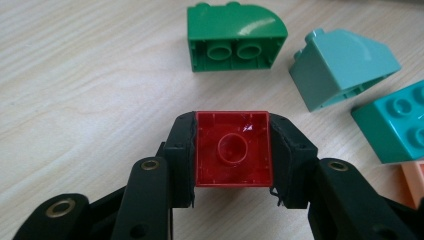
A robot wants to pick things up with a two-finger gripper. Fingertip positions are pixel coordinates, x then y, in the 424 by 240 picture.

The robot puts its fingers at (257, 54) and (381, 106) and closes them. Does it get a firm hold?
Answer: No

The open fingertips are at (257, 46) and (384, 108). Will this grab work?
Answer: No

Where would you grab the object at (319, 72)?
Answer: [[284, 37], [375, 113]]

